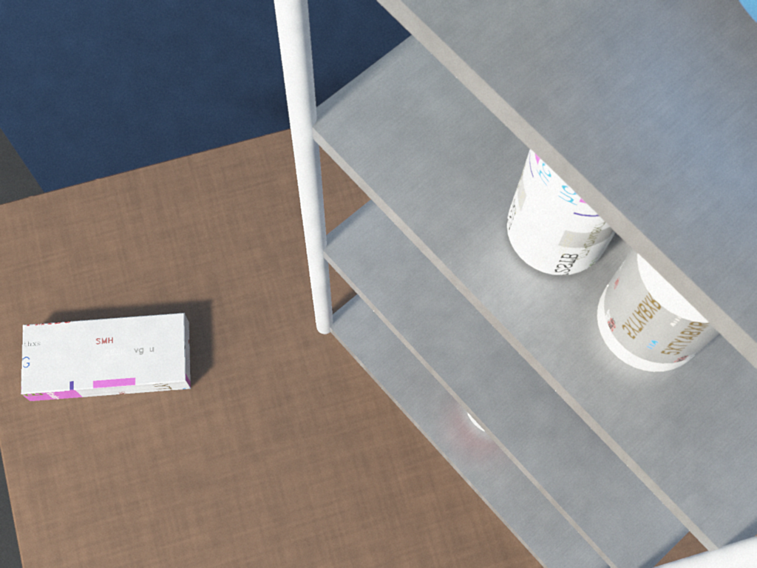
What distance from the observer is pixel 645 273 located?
1.467 ft

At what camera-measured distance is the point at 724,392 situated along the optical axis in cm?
52.0

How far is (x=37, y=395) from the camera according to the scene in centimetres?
88.0

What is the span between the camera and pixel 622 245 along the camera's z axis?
54.5cm

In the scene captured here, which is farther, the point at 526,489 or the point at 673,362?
the point at 526,489

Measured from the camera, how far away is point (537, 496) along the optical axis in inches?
33.99

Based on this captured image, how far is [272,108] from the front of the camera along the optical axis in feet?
4.836

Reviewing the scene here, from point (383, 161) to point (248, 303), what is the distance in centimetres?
39.8

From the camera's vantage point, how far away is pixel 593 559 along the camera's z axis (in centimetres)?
84.7

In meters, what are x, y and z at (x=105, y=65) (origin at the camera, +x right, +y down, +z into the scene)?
(-0.330, -0.264, 1.262)

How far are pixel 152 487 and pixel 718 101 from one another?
0.638m

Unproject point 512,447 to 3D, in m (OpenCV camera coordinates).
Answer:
(0.089, 0.108, 0.693)

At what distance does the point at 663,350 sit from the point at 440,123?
0.174 metres

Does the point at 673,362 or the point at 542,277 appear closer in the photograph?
the point at 673,362

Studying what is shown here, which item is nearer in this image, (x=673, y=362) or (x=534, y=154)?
(x=534, y=154)

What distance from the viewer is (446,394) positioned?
35.08 inches

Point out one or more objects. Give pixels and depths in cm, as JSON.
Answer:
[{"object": "box", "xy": [106, 356], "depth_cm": 88.3}]

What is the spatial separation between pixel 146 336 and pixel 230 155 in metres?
0.196
